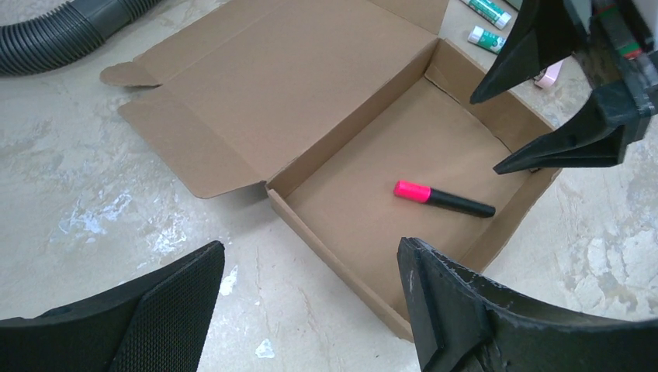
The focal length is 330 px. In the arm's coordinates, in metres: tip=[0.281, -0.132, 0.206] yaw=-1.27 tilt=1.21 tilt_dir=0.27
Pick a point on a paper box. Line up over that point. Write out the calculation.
Paper box: at (307, 100)
Spot straight below the gripper: (306, 283)
Gap right in the picture ≈ -0.007 m
Gap up in the picture ≈ 0.174 m
Picture right, in the arm's axes = (cos(yaw), sin(yaw)) = (cos(-1.27), sin(-1.27)) = (0.296, -0.955)
Picture up, in the arm's axes = (-sin(yaw), cos(yaw)) = (0.955, 0.296)
Move = gap right × picture right + gap up × picture up = -0.007 × (0.296, -0.955) + 0.174 × (0.955, 0.296) = (0.164, 0.058) m
Target = tip + move = (0.281, -0.132) + (0.164, 0.058) = (0.445, -0.074) m
Distance to move = √(0.164² + 0.058²) = 0.174 m
Lined up before moving (within 0.02 m)? 0.174 ≥ 0.02, so no
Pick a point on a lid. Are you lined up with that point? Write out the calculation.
Lid: at (272, 67)
Spot straight below the gripper: (306, 283)
Gap right in the picture ≈ -0.046 m
Gap up in the picture ≈ 0.220 m
Picture right, in the arm's axes = (cos(yaw), sin(yaw)) = (cos(-1.27), sin(-1.27)) = (0.296, -0.955)
Picture up, in the arm's axes = (-sin(yaw), cos(yaw)) = (0.955, 0.296)
Move = gap right × picture right + gap up × picture up = -0.046 × (0.296, -0.955) + 0.220 × (0.955, 0.296) = (0.196, 0.109) m
Target = tip + move = (0.281, -0.132) + (0.196, 0.109) = (0.477, -0.023) m
Distance to move = √(0.196² + 0.109²) = 0.224 m
Lined up (within 0.02 m)? 0.224 ≥ 0.02, so no
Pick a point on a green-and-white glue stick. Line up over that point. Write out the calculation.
Green-and-white glue stick: at (483, 38)
Spot straight below the gripper: (306, 283)
Gap right in the picture ≈ 0.220 m
Gap up in the picture ≈ 0.313 m
Picture right, in the arm's axes = (cos(yaw), sin(yaw)) = (cos(-1.27), sin(-1.27)) = (0.296, -0.955)
Picture up, in the arm's axes = (-sin(yaw), cos(yaw)) = (0.955, 0.296)
Move = gap right × picture right + gap up × picture up = 0.220 × (0.296, -0.955) + 0.313 × (0.955, 0.296) = (0.364, -0.117) m
Target = tip + move = (0.281, -0.132) + (0.364, -0.117) = (0.645, -0.249) m
Distance to move = √(0.364² + (-0.117)²) = 0.382 m
Lined up before moving (within 0.02 m)? 0.382 ≥ 0.02, so no
